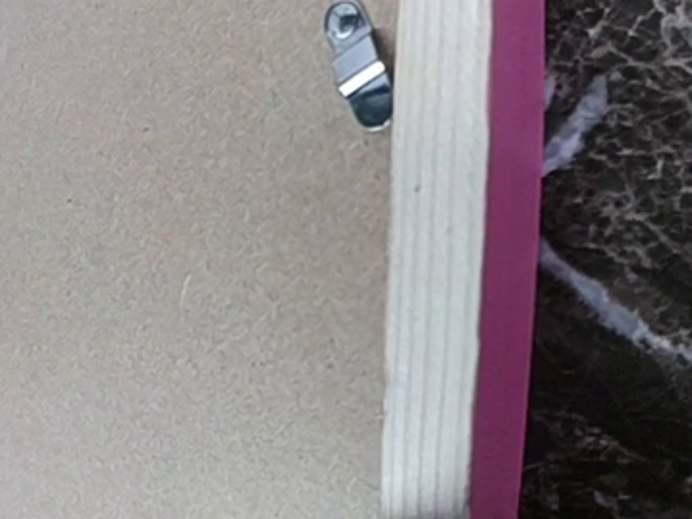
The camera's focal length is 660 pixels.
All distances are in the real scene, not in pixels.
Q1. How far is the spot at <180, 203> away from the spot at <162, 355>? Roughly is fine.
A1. 0.03 metres

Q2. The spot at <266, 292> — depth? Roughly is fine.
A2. 0.12 metres

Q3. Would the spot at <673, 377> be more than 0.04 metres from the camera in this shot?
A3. yes

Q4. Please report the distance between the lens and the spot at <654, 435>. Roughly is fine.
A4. 0.09 metres

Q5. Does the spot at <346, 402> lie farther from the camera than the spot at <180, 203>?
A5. no

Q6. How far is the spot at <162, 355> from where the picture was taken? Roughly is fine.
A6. 0.14 metres

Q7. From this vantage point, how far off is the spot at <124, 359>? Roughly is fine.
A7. 0.15 metres

